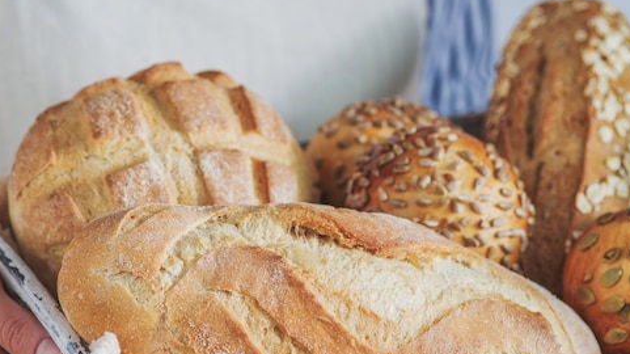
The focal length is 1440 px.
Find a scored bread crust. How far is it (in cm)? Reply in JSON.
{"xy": [313, 314], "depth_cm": 60.3}
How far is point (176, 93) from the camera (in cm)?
71.6
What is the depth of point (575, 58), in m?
0.813
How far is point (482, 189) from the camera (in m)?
0.710
